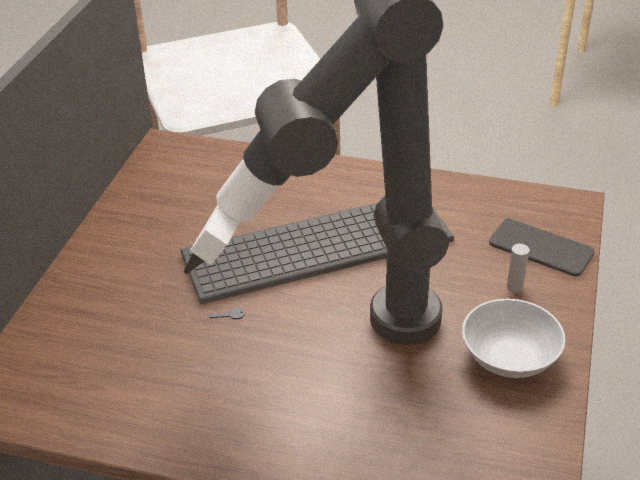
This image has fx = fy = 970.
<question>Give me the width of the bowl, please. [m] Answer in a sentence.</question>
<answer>The true width of the bowl is 0.14m.</answer>
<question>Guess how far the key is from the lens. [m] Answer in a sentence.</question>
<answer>From the lens, the key is about 1.49m away.</answer>
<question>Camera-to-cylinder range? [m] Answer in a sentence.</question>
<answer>Seen from the camera, the cylinder lies at a depth of 1.49m.</answer>
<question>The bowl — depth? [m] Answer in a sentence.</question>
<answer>From the lens, the bowl is about 1.44m away.</answer>
